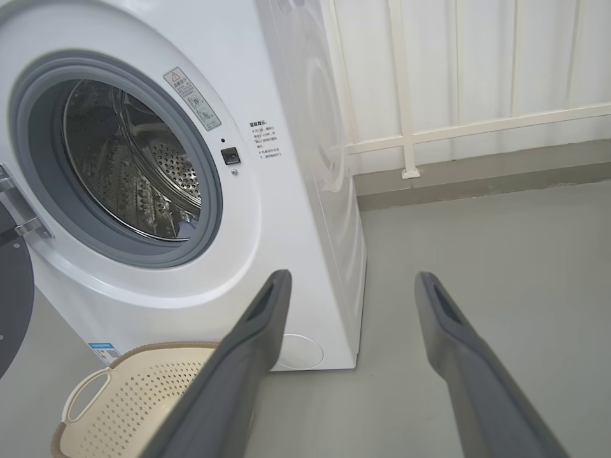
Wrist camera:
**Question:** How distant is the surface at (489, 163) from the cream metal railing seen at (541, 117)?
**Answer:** It's about 21.9cm.

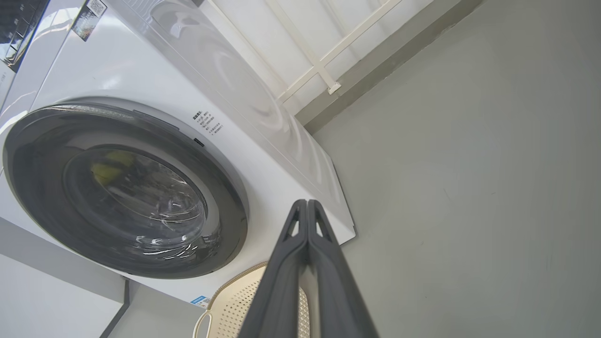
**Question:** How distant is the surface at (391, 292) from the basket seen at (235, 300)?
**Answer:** It's about 43.7cm.

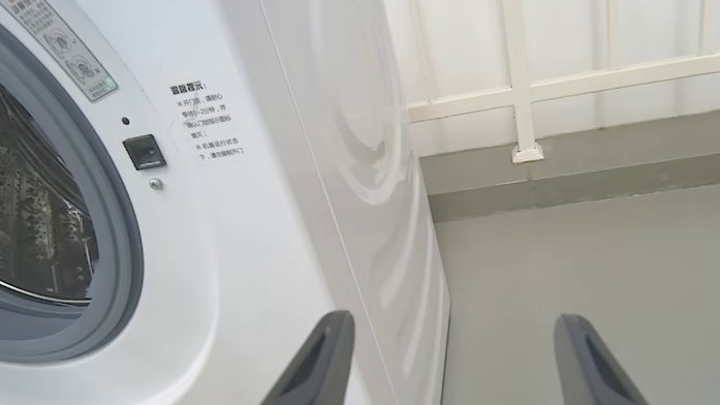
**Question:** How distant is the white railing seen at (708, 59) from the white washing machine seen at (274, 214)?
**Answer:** It's about 99.9cm.

